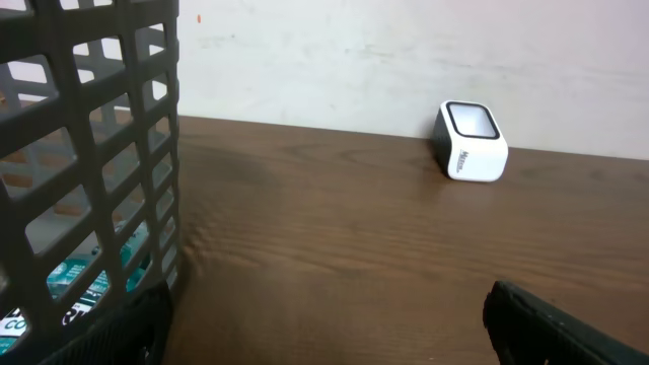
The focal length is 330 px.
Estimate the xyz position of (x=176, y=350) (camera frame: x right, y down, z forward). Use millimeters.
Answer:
(-110, 123, 240)

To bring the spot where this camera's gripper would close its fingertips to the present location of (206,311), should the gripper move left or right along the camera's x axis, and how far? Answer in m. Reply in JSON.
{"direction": "left", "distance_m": 0.097}

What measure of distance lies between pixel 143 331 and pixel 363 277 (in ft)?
0.83

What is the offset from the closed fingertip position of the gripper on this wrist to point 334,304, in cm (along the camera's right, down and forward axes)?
(0.8, 7.3, 19.3)

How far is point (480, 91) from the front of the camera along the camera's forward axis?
0.57 meters

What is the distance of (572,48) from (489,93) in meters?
0.14

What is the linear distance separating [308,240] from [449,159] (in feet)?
0.84

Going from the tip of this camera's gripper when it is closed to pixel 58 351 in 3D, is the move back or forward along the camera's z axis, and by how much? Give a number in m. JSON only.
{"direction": "back", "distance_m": 0.035}

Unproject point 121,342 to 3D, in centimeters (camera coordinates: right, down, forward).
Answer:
(-4.7, 3.7, 7.5)

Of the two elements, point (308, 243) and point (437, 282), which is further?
point (308, 243)

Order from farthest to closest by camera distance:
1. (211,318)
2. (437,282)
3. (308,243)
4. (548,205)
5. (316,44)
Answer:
(316,44) → (548,205) → (308,243) → (437,282) → (211,318)

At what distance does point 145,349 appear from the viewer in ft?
0.28

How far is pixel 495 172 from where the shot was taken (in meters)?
0.49

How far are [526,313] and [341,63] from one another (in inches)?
20.85

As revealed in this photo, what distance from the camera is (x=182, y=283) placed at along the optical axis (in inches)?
11.44

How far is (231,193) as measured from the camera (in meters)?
0.41

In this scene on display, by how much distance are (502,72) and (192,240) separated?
550 mm

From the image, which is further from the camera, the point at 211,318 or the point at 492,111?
the point at 492,111

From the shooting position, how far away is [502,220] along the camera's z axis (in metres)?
0.42

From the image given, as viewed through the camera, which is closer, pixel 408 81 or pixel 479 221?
pixel 479 221

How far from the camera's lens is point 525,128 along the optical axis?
610mm

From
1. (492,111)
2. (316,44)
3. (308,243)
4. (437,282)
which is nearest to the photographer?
(437,282)

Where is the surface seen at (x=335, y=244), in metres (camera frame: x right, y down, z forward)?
(0.010, 0.066, 0.353)

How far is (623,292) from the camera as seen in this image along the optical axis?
334 millimetres

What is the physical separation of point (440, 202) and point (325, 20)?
1.087ft

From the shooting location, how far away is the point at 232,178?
43.9 centimetres

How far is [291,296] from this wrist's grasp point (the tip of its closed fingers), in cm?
20.9
